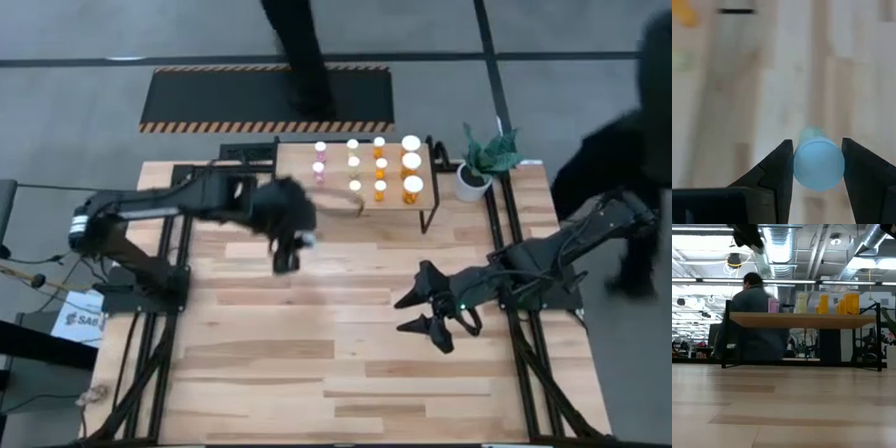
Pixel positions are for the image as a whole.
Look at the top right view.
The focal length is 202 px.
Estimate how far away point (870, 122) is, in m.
0.359
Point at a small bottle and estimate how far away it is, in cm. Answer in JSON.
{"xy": [817, 163], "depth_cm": 9.3}
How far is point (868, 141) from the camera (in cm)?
35.2
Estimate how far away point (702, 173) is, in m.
0.354
